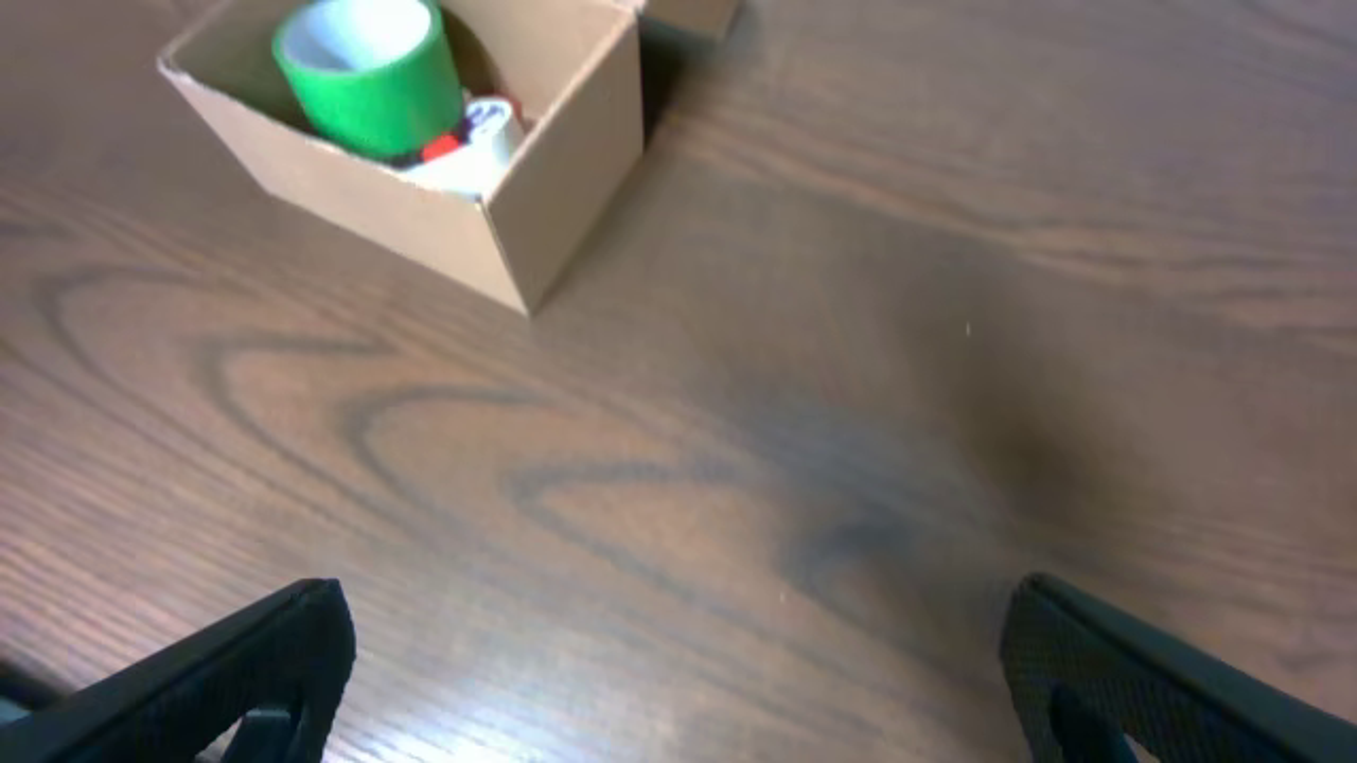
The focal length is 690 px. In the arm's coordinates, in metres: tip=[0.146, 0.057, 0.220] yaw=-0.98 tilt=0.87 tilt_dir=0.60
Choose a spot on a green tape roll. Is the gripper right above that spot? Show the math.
Green tape roll: at (361, 49)
Spot straight below the gripper: (679, 681)
Error right in the image ≈ -0.174 m
Error up in the image ≈ 0.314 m
Image right, in the arm's axes = (cos(yaw), sin(yaw)) = (cos(-0.98), sin(-0.98)) = (0.557, -0.830)
Image up, in the arm's axes = (-sin(yaw), cos(yaw)) = (0.830, 0.557)
Move = error right × image right + error up × image up = -0.174 × (0.557, -0.830) + 0.314 × (0.830, 0.557) = (0.164, 0.319) m
Goal = tip + move = (0.146, 0.057) + (0.164, 0.319) = (0.310, 0.376) m
Distance to move = √(0.164² + 0.319²) = 0.359 m
Lined up (within 0.02 m)? 0.359 ≥ 0.02, so no
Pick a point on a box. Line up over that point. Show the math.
Box: at (548, 49)
Spot straight below the gripper: (679, 681)
Error right in the image ≈ -0.077 m
Error up in the image ≈ 0.338 m
Image right, in the arm's axes = (cos(yaw), sin(yaw)) = (cos(-0.98), sin(-0.98)) = (0.557, -0.830)
Image up, in the arm's axes = (-sin(yaw), cos(yaw)) = (0.830, 0.557)
Move = error right × image right + error up × image up = -0.077 × (0.557, -0.830) + 0.338 × (0.830, 0.557) = (0.238, 0.252) m
Goal = tip + move = (0.146, 0.057) + (0.238, 0.252) = (0.384, 0.309) m
Distance to move = √(0.238² + 0.252²) = 0.347 m
Lined up already (within 0.02 m)? 0.347 ≥ 0.02, so no
